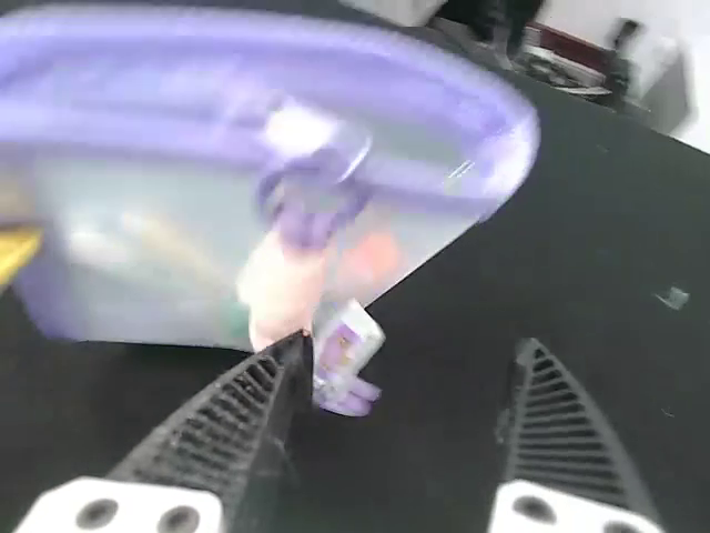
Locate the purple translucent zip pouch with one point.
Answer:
(211, 167)

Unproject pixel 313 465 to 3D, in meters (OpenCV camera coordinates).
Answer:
(-0.018, 0.106, 0.261)

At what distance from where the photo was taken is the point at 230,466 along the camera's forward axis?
0.09 metres

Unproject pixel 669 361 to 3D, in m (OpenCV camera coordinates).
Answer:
(0.201, 0.063, 0.317)

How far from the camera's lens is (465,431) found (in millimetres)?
281

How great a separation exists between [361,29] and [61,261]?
330 millimetres

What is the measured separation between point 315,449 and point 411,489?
0.05 m

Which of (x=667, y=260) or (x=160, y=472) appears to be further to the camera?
(x=667, y=260)

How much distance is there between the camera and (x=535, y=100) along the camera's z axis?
1.318ft

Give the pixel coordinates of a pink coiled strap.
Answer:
(276, 298)

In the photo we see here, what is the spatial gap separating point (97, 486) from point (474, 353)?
0.824 feet

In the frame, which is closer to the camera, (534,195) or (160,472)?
(160,472)

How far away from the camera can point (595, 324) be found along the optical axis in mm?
321

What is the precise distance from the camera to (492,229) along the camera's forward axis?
342 millimetres

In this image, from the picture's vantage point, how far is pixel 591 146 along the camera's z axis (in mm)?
388

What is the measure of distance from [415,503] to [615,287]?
19.4 cm

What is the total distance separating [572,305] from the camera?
1.066 ft

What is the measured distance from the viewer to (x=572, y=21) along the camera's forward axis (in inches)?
58.26

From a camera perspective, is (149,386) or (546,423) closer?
(546,423)
